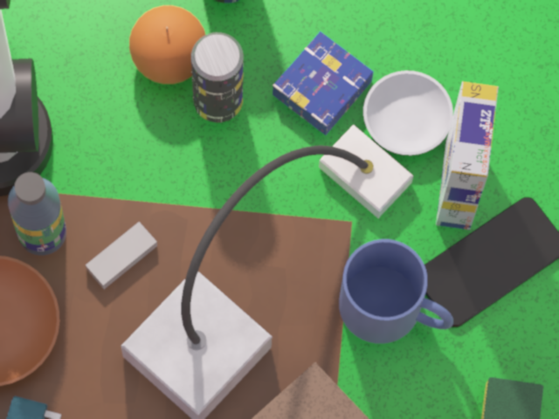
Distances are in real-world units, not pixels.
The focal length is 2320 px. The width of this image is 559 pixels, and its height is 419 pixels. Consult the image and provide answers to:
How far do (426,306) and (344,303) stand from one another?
0.085 m

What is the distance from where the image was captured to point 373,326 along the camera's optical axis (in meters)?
2.349

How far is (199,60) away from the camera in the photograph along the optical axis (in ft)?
7.736

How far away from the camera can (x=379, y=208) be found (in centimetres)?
242.6

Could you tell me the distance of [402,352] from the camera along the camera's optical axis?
240.8 centimetres

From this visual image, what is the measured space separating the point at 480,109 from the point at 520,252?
8.12 inches

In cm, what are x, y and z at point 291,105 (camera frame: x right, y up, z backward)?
(1.3, 11.1, -247.4)

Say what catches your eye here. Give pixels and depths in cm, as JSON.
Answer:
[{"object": "box", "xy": [466, 155], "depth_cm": 228.2}, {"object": "phone", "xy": [493, 260], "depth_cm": 243.1}]

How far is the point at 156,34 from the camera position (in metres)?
2.428

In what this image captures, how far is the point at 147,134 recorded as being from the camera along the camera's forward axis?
8.119 feet

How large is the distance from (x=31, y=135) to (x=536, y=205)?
53.9 centimetres

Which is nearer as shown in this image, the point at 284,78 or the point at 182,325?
the point at 182,325

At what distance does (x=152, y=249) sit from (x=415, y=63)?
351 millimetres

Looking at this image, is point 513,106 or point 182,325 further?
point 513,106

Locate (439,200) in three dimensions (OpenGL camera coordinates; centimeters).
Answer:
(16.9, 1.0, -243.9)

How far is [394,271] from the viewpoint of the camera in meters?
2.429

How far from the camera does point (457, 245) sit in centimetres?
243.5
